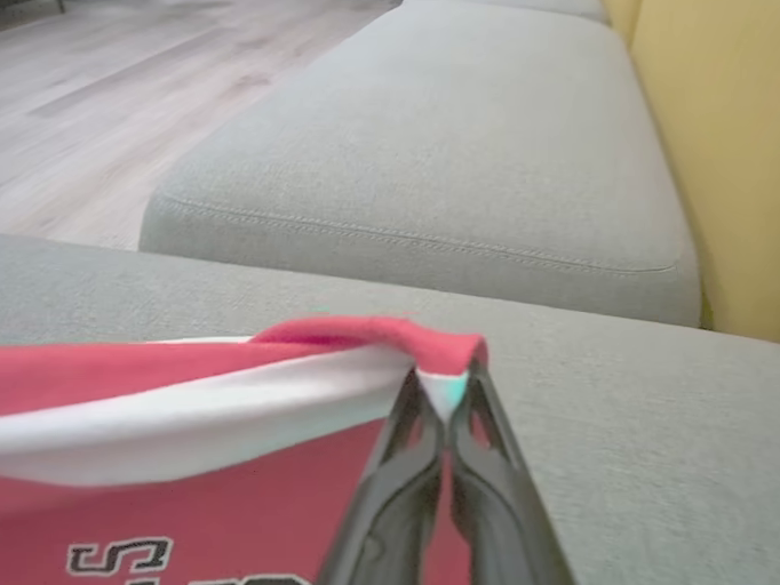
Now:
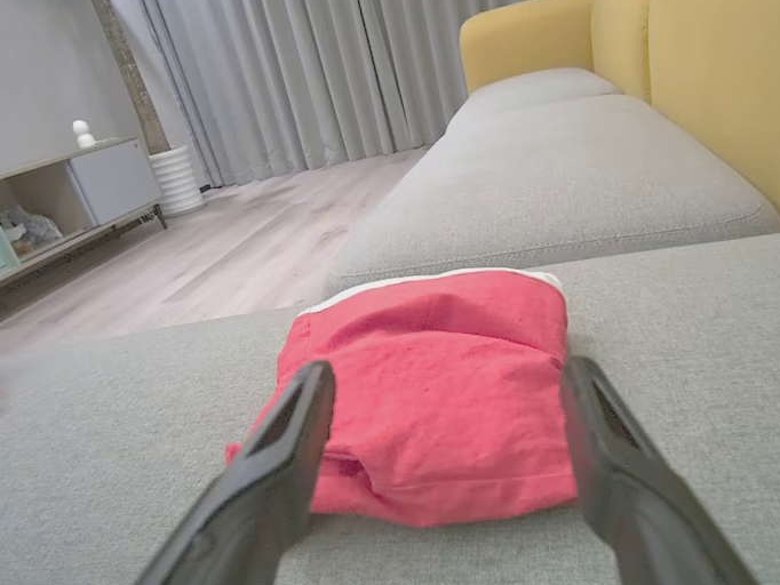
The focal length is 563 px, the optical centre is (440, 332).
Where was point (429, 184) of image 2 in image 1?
[329, 90]
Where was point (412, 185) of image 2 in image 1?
[312, 82]
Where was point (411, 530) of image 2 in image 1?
out of view
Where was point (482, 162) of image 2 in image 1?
[404, 78]
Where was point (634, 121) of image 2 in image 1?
[595, 76]
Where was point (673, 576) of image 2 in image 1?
on the gripper
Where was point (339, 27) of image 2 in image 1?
out of view
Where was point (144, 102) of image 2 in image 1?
out of view
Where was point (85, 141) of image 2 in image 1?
out of view
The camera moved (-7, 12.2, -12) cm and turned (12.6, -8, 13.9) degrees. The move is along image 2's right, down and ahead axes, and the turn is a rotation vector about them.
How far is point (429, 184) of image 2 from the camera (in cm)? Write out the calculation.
Match in image 1: (329, 90)
Lens distortion: small
Without the rotation = (329, 90) rotated by (-12.6, 8, -13.9) degrees = (377, 250)
Disparity in y = 250 - 184 = 66 px
Pixels from centre = 250 - 332 = -82 px
Depth = (focal length * move down - pixels from centre * move ahead) / disparity = (563 * 12.2 - (-82) * (-12)) / 66 = (6868.6 - 984) / 66 = 5884.6 / 66 = 89.2 cm
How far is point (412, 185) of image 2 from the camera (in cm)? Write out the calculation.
Match in image 1: (312, 82)
Lens distortion: small
Without the rotation = (312, 82) rotated by (-12.6, 8, -13.9) degrees = (361, 247)
Disparity in y = 247 - 185 = 62 px
Pixels from centre = 247 - 332 = -85 px
Depth = (focal length * move down - pixels from centre * move ahead) / disparity = (563 * 12.2 - (-85) * (-12)) / 62 = (6868.6 - 1020) / 62 = 5848.6 / 62 = 94.3 cm
